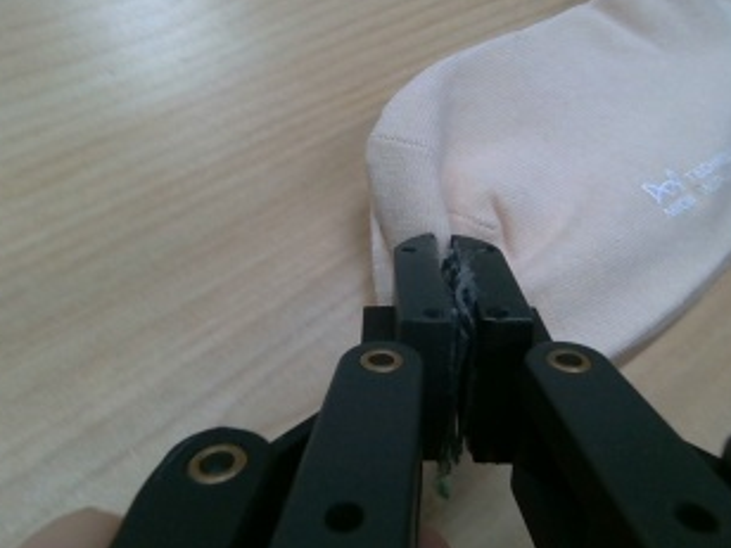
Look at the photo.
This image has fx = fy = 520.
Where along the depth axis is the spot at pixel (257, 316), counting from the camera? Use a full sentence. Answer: Relative to the camera, the spot at pixel (257, 316) sits at a depth of 4.4 inches.
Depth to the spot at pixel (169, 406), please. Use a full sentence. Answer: From the lens, the spot at pixel (169, 406) is about 4.0 inches away.
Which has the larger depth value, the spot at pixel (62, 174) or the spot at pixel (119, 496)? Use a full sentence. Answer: Seen from the camera, of the spot at pixel (62, 174) and the spot at pixel (119, 496) the further one is the spot at pixel (62, 174).
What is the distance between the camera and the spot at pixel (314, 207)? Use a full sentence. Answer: The spot at pixel (314, 207) appears at a camera distance of 4.9 inches.
